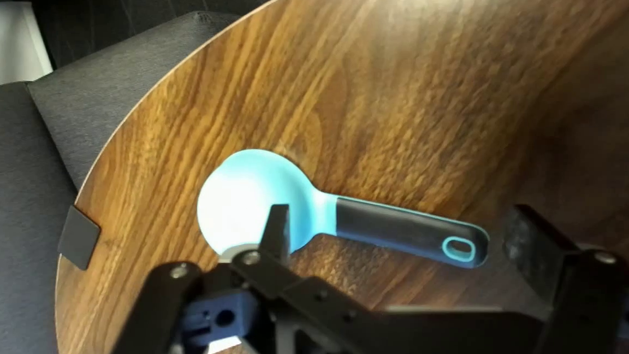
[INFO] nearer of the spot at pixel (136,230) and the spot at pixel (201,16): The spot at pixel (136,230)
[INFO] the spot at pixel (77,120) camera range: 46.9 inches
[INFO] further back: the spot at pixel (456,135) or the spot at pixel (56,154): The spot at pixel (56,154)
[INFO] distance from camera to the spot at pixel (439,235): 7.1 inches
